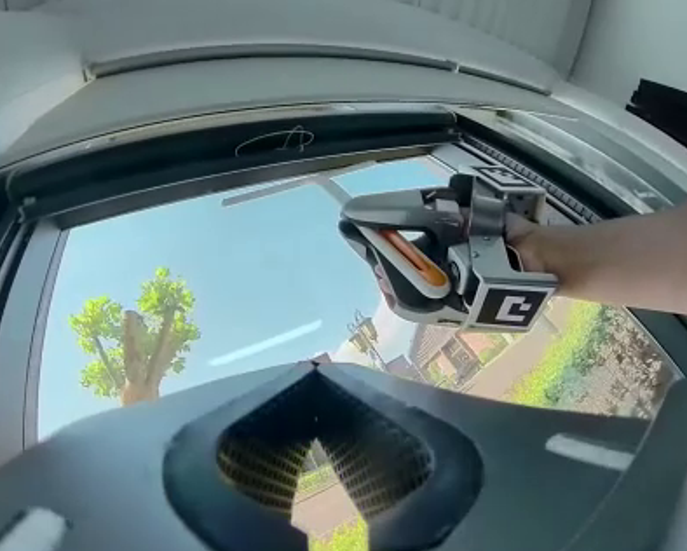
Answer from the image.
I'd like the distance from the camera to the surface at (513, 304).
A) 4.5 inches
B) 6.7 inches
B

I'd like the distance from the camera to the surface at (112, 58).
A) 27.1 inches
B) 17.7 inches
B

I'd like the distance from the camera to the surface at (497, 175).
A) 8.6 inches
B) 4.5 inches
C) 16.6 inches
A

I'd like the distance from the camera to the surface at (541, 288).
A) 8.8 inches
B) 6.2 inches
B

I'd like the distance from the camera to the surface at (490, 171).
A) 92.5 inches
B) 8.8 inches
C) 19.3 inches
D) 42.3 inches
B

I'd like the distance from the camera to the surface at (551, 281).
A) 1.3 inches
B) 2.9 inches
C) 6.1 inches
C

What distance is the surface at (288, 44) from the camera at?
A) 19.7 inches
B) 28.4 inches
B

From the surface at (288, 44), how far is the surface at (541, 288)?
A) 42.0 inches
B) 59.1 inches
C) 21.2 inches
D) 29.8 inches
A

